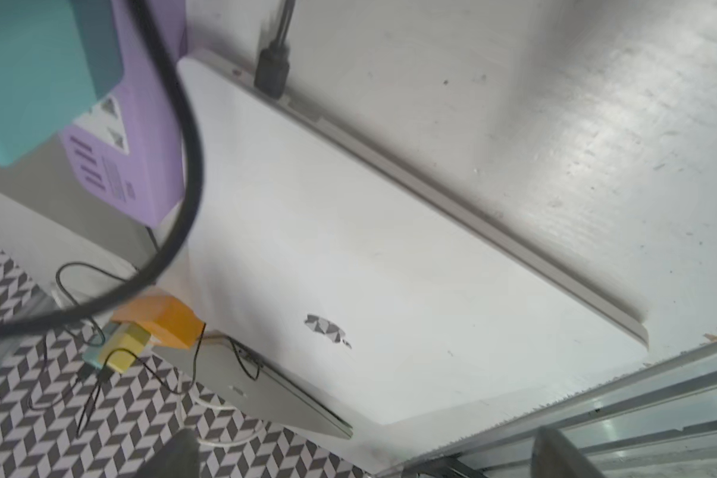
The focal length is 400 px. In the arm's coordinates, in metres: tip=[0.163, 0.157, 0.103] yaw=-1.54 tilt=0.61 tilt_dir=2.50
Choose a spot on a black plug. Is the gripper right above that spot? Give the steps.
Black plug: at (274, 71)
Where the gripper would land: (432, 162)
Gap right in the picture: about -0.058 m
Gap up in the picture: about 0.023 m
Picture right, in the arm's axes = (cos(yaw), sin(yaw)) = (cos(-1.54), sin(-1.54)) = (0.031, -1.000)
Picture up, in the arm's axes = (-sin(yaw), cos(yaw)) = (1.000, 0.031)
Move = gap right * picture right + gap up * picture up = -0.058 * (0.031, -1.000) + 0.023 * (1.000, 0.031) = (0.021, 0.059) m
New position = tip + move = (0.163, 0.157) + (0.021, 0.059) = (0.184, 0.216) m
Length of the move = sqrt(0.021^2 + 0.059^2) = 0.063 m
Lined up (within 0.02 m)? 0.063 >= 0.02, so no
